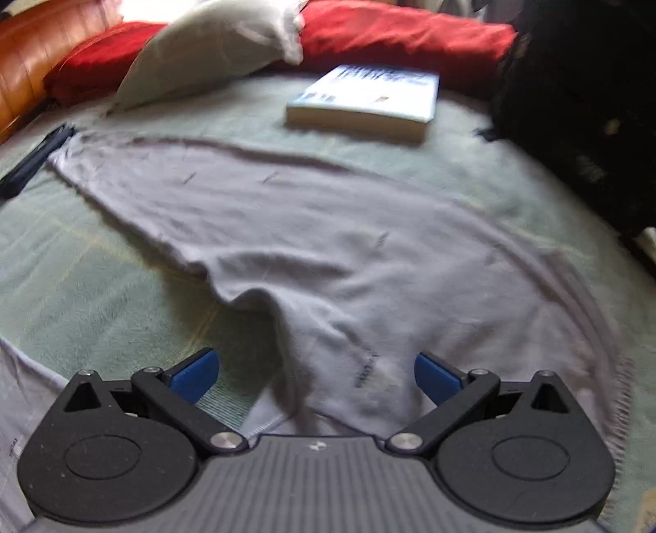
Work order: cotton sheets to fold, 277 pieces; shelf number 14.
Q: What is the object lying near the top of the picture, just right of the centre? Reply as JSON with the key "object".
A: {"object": "book"}
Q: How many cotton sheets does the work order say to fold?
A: 277 pieces
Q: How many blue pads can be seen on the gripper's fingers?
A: There are two blue pads on the gripper's fingers.
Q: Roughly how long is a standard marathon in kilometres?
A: A standard marathon is about 42.2 kilometres long.
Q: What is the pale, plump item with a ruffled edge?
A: A pillow or cushion
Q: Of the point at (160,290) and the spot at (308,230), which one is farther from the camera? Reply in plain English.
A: Looking at the spot at (308,230) and the point at (160,290), the one further back is the spot at (308,230).
